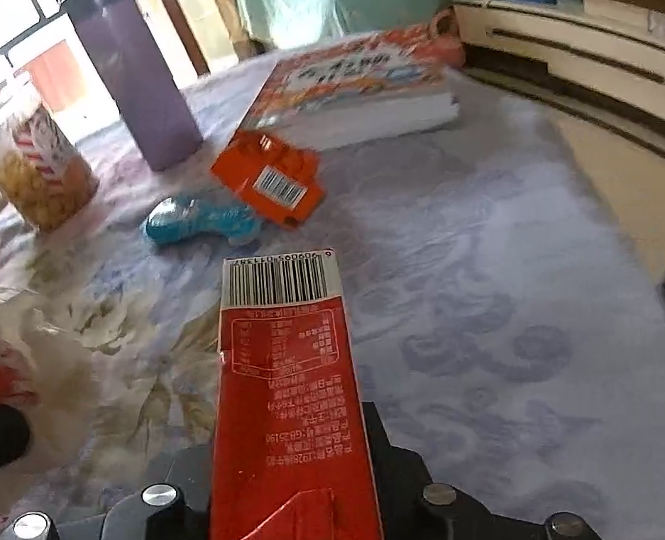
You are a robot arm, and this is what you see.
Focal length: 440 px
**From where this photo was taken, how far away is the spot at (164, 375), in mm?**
178 mm

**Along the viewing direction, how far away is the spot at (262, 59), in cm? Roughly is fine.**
54 cm

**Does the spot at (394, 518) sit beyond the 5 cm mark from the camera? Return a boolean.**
true

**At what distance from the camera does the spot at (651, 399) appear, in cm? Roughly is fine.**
11 cm

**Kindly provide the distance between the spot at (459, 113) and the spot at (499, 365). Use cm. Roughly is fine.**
20 cm

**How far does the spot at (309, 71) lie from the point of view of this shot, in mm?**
353 mm

